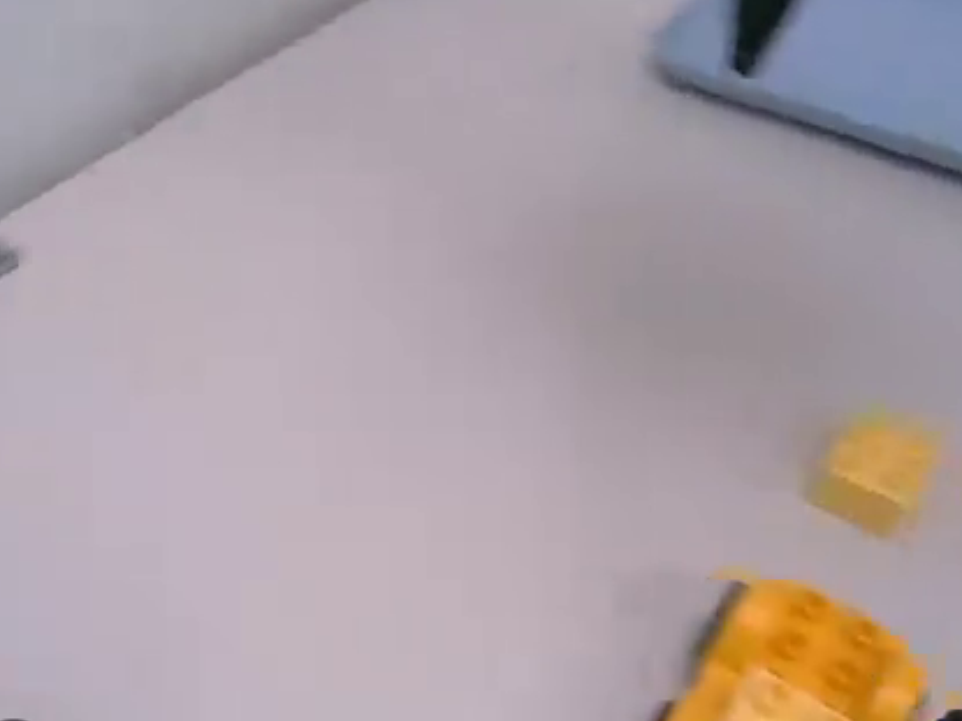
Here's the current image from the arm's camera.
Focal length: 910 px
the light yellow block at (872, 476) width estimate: 1.4 inches
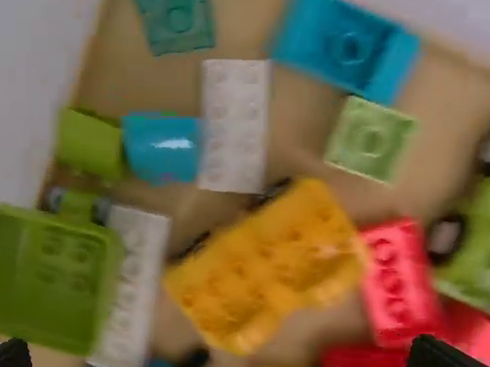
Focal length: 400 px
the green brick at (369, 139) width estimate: 1.3 inches
